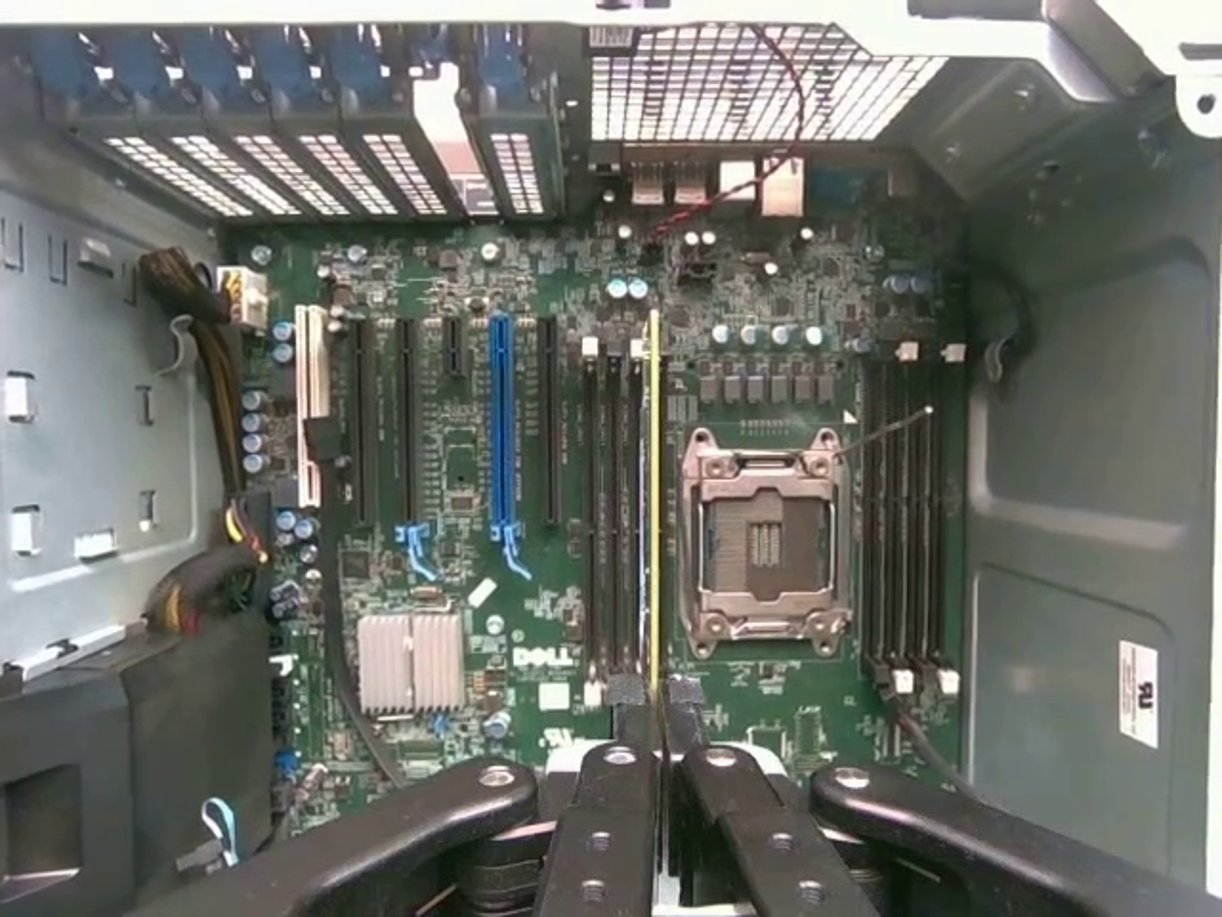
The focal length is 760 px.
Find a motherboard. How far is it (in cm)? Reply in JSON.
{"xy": [753, 377], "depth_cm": 32.9}
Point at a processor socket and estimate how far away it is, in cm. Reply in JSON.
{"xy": [766, 511], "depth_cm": 33.4}
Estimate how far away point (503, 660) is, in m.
0.34
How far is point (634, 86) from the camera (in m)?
0.25
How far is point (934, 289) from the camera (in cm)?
33.5
